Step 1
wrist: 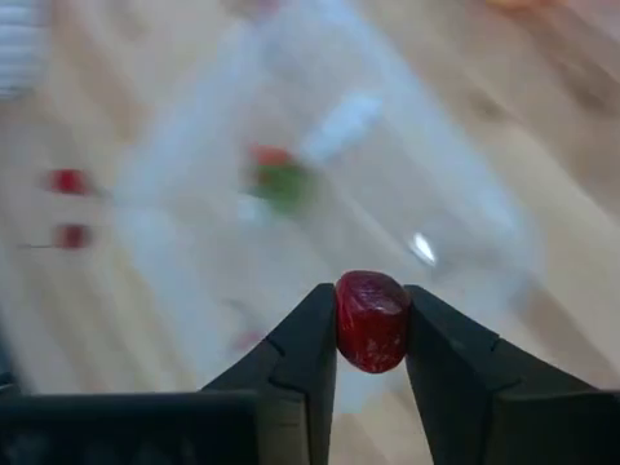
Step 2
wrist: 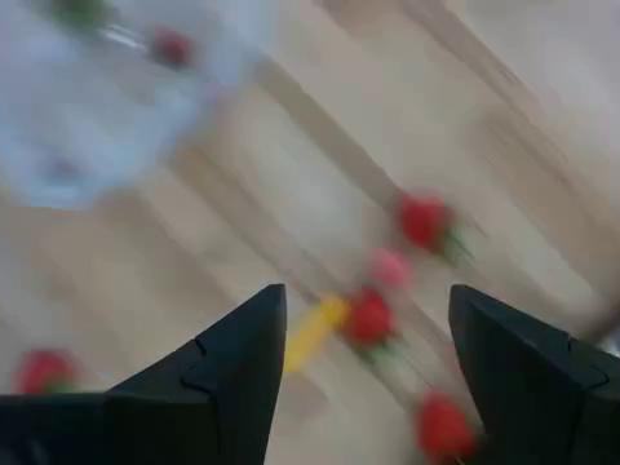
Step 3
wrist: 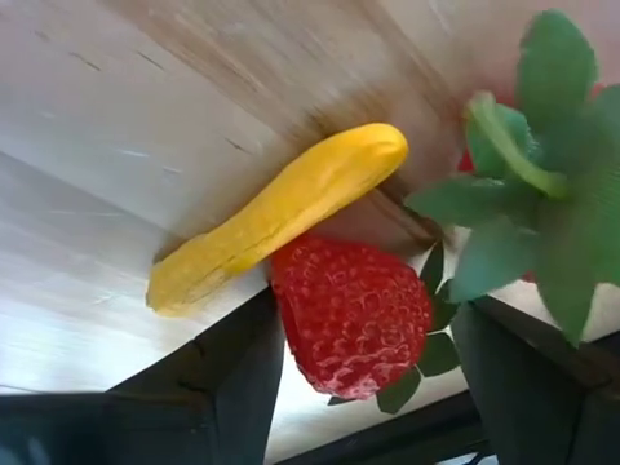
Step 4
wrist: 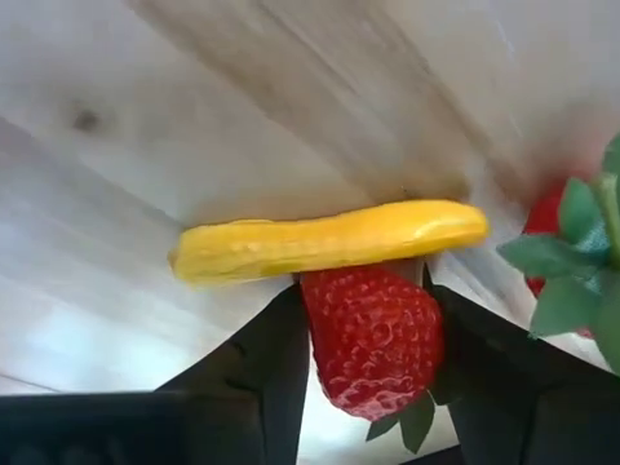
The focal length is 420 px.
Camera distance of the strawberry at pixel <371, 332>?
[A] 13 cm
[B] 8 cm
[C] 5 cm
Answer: [B]
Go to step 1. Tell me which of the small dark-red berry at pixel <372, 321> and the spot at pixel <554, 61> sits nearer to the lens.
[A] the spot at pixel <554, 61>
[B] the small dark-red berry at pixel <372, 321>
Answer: [B]
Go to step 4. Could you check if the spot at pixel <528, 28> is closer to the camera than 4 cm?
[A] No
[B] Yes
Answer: [A]
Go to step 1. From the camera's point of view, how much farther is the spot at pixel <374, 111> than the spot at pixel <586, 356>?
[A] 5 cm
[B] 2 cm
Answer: [A]
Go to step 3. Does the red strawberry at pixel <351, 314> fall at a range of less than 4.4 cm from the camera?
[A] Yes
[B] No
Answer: [B]
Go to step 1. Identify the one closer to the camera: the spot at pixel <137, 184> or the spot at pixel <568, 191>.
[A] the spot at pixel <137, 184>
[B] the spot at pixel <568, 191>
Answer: [B]
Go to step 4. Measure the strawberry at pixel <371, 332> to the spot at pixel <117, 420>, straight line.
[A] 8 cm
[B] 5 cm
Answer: [B]
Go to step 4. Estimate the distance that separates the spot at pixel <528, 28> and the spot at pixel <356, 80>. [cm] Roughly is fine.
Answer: 3 cm
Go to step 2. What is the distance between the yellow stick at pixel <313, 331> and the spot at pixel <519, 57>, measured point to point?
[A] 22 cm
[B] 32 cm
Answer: [A]
